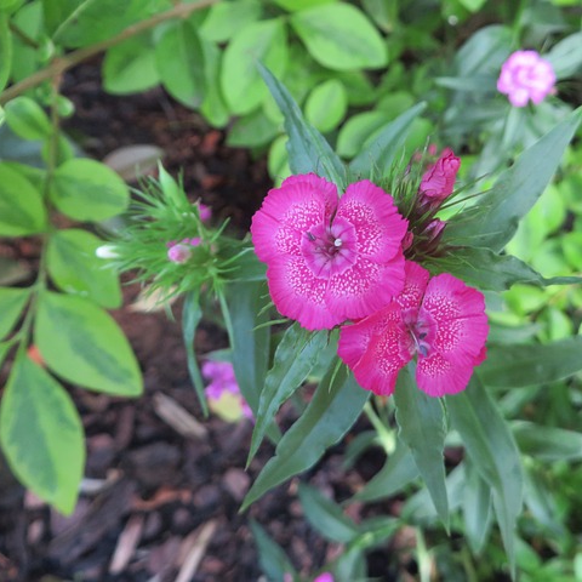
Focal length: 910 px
The pink blossom cluster at (374,279) measures 5 cm across.
A gripper closing on the pink flower at (329,250) needs an opening of about 3 cm.
The direct distance between the wood chip at (126,543) and the pink flower at (329,250) works out to 19 cm.
The scene depth at the pink blossom cluster at (374,279) is 15 cm.
